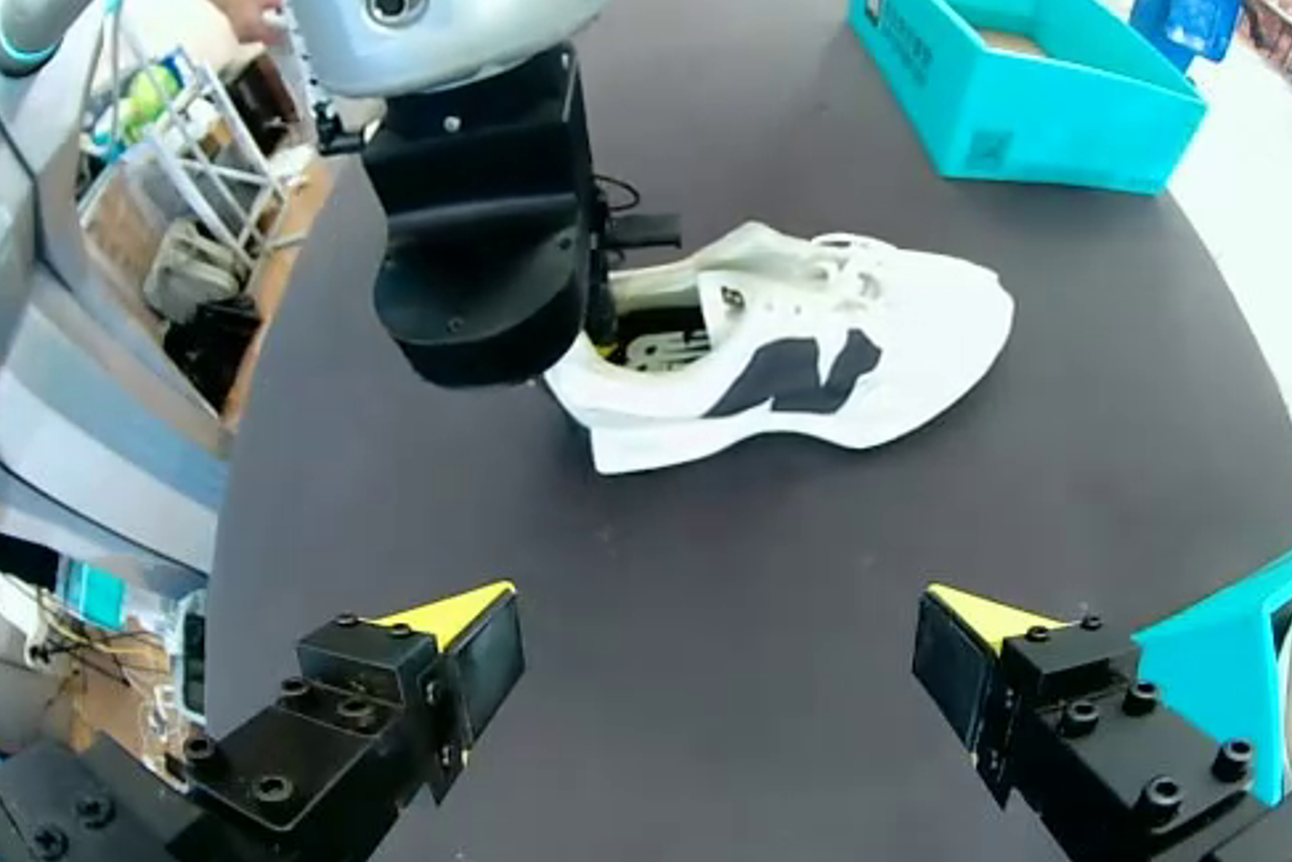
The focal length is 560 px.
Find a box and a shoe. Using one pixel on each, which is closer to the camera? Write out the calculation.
Box: at (1094, 110), depth ≈ 37.3 cm
Shoe: at (839, 338), depth ≈ 28.5 cm
Comparison: 28.5 < 37.3
Closer to the camera: shoe
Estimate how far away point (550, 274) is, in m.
0.155
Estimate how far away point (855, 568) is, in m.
0.303
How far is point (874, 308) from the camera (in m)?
0.293
